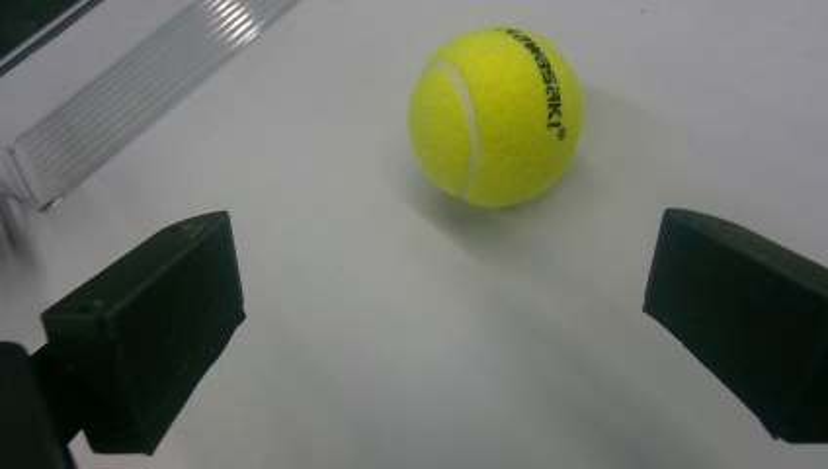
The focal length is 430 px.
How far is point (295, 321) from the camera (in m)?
0.189
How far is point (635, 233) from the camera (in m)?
0.167
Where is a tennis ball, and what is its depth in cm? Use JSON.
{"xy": [495, 108], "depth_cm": 13.6}
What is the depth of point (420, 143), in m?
0.157
